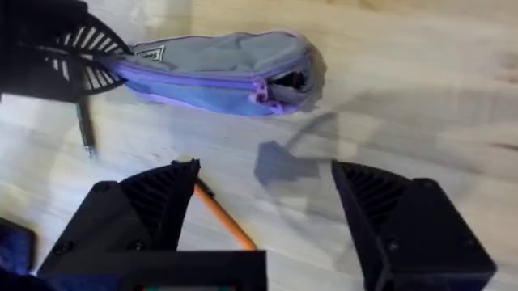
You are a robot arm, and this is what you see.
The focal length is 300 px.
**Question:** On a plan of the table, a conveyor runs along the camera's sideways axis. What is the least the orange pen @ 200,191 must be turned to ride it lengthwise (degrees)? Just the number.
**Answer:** 45

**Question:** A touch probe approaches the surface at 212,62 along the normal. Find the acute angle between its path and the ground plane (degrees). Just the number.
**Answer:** 54

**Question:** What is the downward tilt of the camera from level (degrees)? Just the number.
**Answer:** 74

